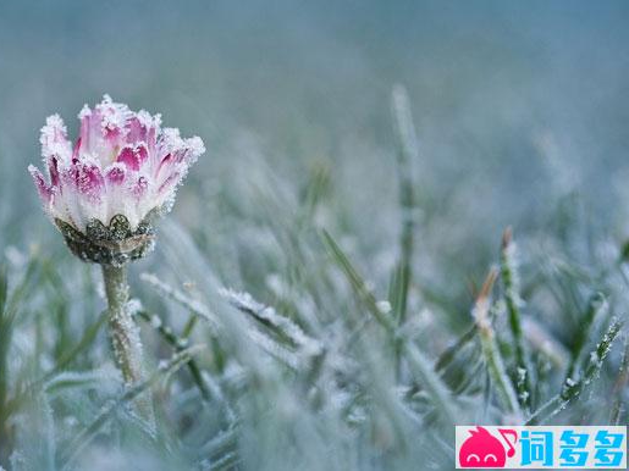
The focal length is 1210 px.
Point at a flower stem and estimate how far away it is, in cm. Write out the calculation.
Pixel: (126, 336)
Edge pixels: (110, 265), (152, 431)
Apparent span = √((152 − 110)² + (431 − 265)²) = 171 px
Actual span ≈ 2.0 cm
Depth = focal length × actual span / apparent span = 1210 × 2.0 / 171 = 14.2 cm
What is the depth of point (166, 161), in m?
0.137
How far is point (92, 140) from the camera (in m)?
0.140
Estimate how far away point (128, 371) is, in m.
0.141
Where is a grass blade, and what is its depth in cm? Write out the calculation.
Pixel: (397, 337)
Edge pixels: (324, 232), (456, 417)
Apparent span = √((456 − 324)² + (417 − 232)²) = 227 px
Actual span ≈ 2.4 cm
Depth = focal length × actual span / apparent span = 1210 × 2.4 / 227 = 12.8 cm
